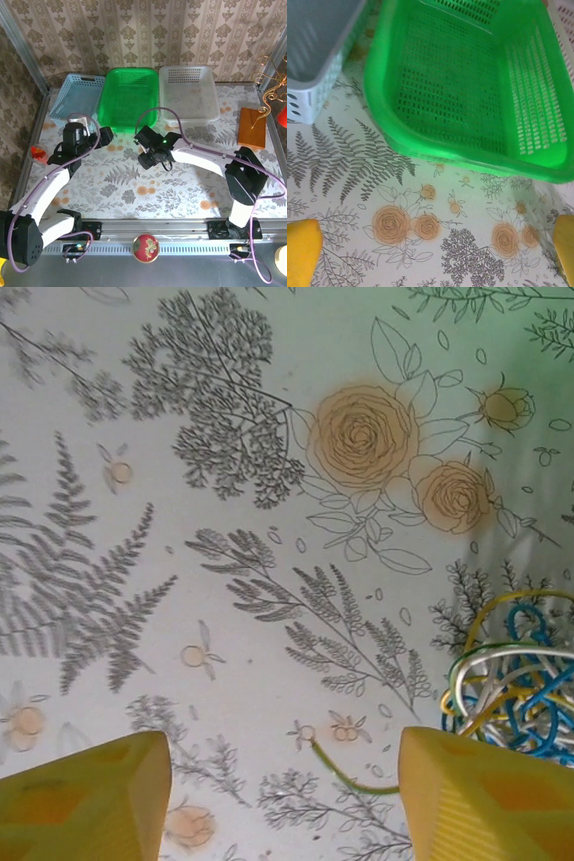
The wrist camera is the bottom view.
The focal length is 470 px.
camera to the point at (28, 394) distance pls
a: 90 millimeters
b: 170 millimeters
c: 48 millimeters
b: 170 millimeters
Looking at this photo, what's the depth of the point at (390, 386)?
a: 174 millimeters
b: 640 millimeters
c: 269 millimeters
d: 415 millimeters
a: 174 millimeters
what's the real distance the point at (390, 386) to the point at (34, 436)
a: 134 millimeters
b: 46 millimeters
c: 79 millimeters
d: 27 millimeters
a: 134 millimeters
need distance the point at (28, 394) to the point at (25, 630)
a: 141 millimeters
b: 357 millimeters
c: 224 millimeters
d: 88 millimeters
d: 88 millimeters
how far away is the point at (13, 729) from the camera in this shot
a: 49 millimeters
b: 173 millimeters
c: 326 millimeters
d: 92 millimeters
b: 173 millimeters
Find the depth of the point at (355, 408).
a: 901 millimeters
b: 521 millimeters
c: 174 millimeters
d: 301 millimeters
c: 174 millimeters
From where this photo was taken, how far away is the point at (25, 630)?
a: 72 millimeters
b: 112 millimeters
c: 172 millimeters
d: 266 millimeters
c: 172 millimeters
